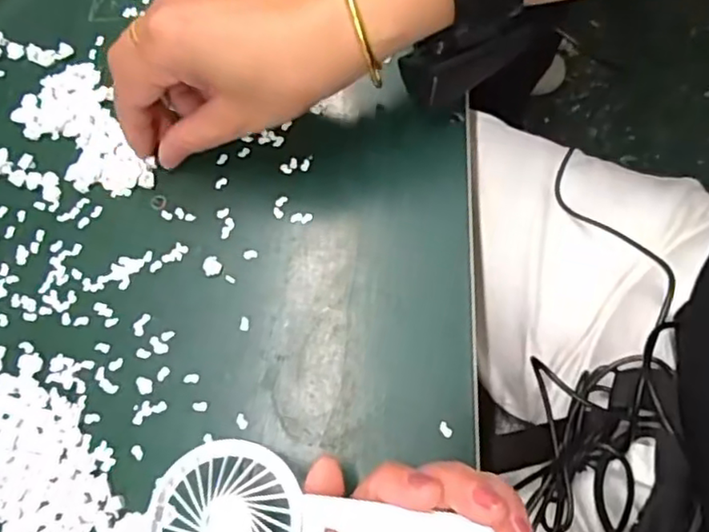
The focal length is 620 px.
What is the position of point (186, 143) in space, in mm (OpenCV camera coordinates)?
(-87, -64, 315)

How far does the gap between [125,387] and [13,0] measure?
0.887ft

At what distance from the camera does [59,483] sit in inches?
11.55

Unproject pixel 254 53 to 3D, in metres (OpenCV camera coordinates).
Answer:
(-0.043, -0.092, 0.263)

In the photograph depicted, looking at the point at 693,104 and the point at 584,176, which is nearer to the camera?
the point at 584,176

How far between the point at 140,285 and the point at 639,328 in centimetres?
28.9

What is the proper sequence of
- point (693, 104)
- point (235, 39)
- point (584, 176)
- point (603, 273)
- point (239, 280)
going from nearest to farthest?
1. point (235, 39)
2. point (239, 280)
3. point (603, 273)
4. point (584, 176)
5. point (693, 104)

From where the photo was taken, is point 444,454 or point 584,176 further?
point 584,176

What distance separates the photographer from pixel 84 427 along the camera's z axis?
303mm

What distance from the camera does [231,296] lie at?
1.055ft

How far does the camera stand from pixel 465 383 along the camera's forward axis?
308mm

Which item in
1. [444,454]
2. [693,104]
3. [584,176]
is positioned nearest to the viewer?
[444,454]

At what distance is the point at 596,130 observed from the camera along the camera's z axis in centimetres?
117.8

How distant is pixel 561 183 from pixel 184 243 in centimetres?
27.5

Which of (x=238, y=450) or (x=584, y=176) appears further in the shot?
(x=584, y=176)

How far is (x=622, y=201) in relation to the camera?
454 mm

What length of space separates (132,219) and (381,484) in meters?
0.192

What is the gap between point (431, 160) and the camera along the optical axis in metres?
0.349

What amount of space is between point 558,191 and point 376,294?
0.197m

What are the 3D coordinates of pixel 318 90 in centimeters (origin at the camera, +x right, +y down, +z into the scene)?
(-1.6, -8.0, 27.8)

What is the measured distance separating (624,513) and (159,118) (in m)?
0.334

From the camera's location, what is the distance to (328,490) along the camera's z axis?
0.250 meters

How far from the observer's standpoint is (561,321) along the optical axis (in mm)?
431
